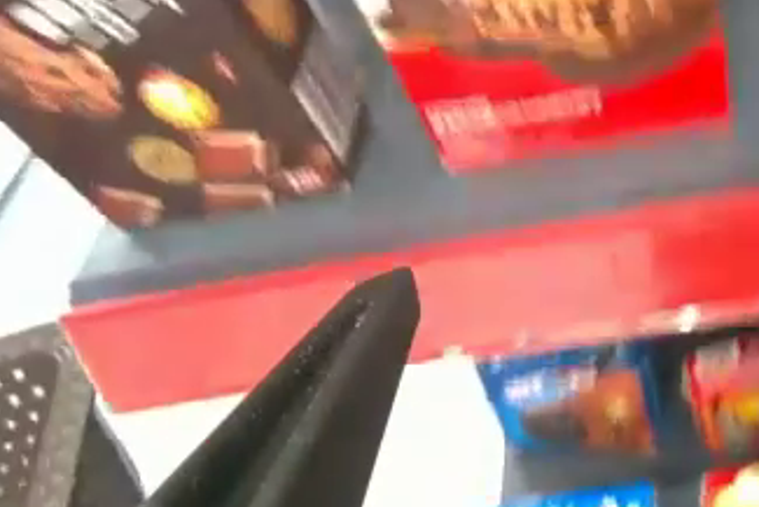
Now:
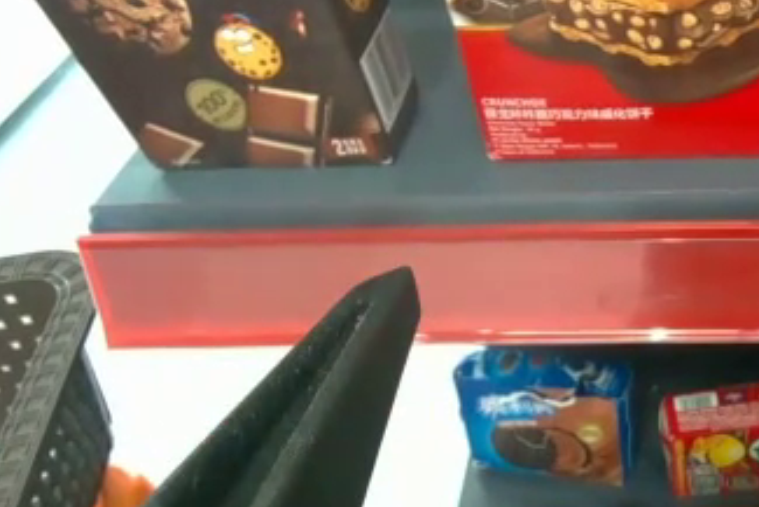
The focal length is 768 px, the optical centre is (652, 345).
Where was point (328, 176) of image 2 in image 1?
[289, 212]
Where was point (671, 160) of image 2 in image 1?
[632, 143]
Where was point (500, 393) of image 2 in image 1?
[523, 374]
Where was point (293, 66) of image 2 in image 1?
[228, 111]
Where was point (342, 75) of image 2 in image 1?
[279, 112]
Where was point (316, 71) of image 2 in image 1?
[253, 112]
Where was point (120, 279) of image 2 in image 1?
[108, 350]
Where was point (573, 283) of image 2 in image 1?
[550, 287]
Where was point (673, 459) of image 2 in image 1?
[701, 417]
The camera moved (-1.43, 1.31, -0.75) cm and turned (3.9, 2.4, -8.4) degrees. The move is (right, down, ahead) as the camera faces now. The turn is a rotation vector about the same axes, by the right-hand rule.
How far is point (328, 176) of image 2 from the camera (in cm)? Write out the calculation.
Same point in image 1: (289, 212)
Lens distortion: small
Without the rotation = (289, 212) rotated by (-3.9, -2.4, 8.4) degrees = (273, 209)
Disparity in x = 273 - 328 = -55 px
Pixels from centre = 273 - 652 = -379 px
Depth = (focal length × move right - pixels from centre × move ahead) / disparity = (768 × (-1.43) - (-379) × (-0.75)) / (-55) = (-1098.24 - 284.25) / (-55) = -1382.49 / (-55) = 25.1 cm
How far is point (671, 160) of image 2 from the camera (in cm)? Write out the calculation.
Same point in image 1: (632, 143)
Lens distortion: small
Without the rotation = (632, 143) rotated by (-3.9, -2.4, 8.4) degrees = (626, 195)
Disparity in x = 626 - 671 = -45 px
Pixels from centre = 626 - 652 = -26 px
Depth = (focal length × move right - pixels from centre × move ahead) / disparity = (768 × (-1.43) - (-26) × (-0.75)) / (-45) = (-1098.24 - 19.5) / (-45) = -1117.74 / (-45) = 24.8 cm
